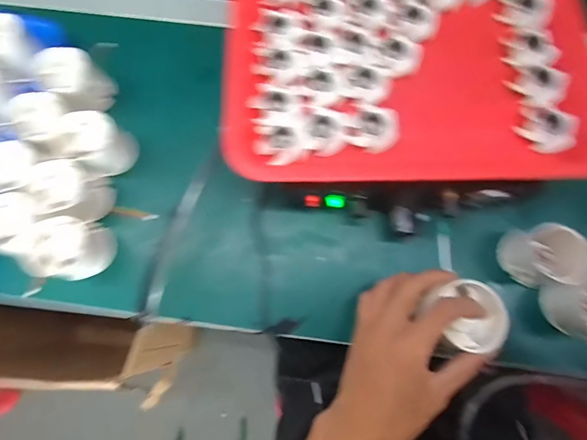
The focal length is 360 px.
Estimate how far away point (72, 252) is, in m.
0.328
